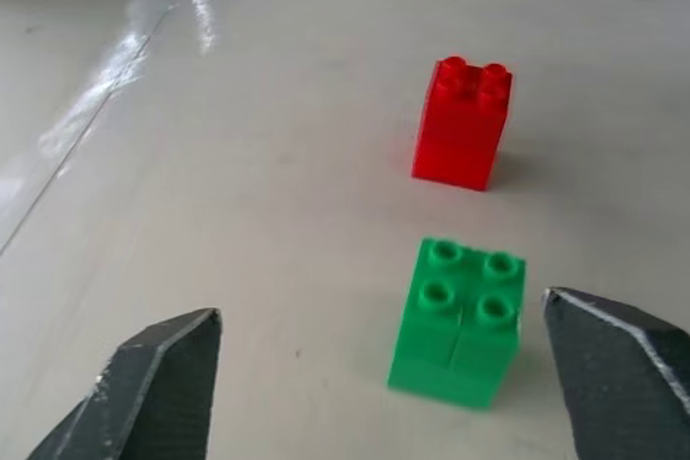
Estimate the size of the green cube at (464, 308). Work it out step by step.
Physical size: about 4.8 cm
Endpoints: (444, 400), (478, 250)
Size in pixels = sqrt((478 - 444)^2 + (400 - 250)^2) = 154 px
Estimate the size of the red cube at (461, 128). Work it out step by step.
Physical size: about 4.7 cm
Endpoints: (449, 185), (475, 66)
Size in pixels = sqrt((475 - 449)^2 + (185 - 66)^2) = 122 px
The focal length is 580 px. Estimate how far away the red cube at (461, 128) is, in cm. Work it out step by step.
Distance from the camera = focal length * physical size / size in pixels = 580 * 4.7 / 122 = 22.3 cm
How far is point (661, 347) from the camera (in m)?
0.073
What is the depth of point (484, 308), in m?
0.152
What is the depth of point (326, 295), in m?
0.204
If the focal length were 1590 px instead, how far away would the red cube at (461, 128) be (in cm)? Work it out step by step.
Distance from the camera = focal length * physical size / size in pixels = 1590 * 4.7 / 122 = 61.3 cm
